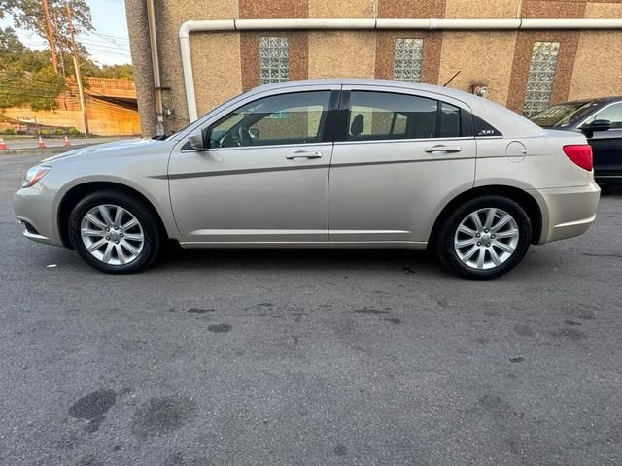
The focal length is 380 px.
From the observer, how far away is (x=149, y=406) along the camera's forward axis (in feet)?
6.33

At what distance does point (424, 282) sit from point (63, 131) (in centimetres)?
4543

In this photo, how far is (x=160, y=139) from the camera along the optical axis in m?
3.63

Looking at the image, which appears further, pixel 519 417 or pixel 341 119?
pixel 341 119

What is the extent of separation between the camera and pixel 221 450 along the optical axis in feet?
5.49

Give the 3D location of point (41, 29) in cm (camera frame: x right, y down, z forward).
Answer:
(-2872, -2168, 4059)

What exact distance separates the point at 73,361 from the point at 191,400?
0.86m

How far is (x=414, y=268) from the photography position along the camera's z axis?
3.73 meters

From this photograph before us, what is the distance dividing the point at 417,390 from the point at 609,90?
12.1 meters

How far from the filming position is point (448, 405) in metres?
1.96

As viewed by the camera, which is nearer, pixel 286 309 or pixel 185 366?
pixel 185 366

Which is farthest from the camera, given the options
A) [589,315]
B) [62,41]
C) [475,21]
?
[62,41]

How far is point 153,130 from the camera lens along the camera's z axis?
10570mm

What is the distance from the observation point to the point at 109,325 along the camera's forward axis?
2678 millimetres

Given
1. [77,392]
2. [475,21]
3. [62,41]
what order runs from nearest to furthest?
1. [77,392]
2. [475,21]
3. [62,41]

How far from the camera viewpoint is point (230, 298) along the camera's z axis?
10.1 ft

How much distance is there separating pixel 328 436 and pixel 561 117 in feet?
23.5

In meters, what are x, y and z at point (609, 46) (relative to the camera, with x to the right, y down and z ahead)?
(7.79, -4.88, 9.94)

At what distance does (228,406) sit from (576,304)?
2.78 meters

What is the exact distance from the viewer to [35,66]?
42.7m

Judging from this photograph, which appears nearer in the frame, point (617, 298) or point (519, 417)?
point (519, 417)

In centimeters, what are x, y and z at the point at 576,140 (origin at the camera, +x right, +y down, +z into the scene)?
(229, -80, 329)

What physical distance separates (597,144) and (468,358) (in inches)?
229
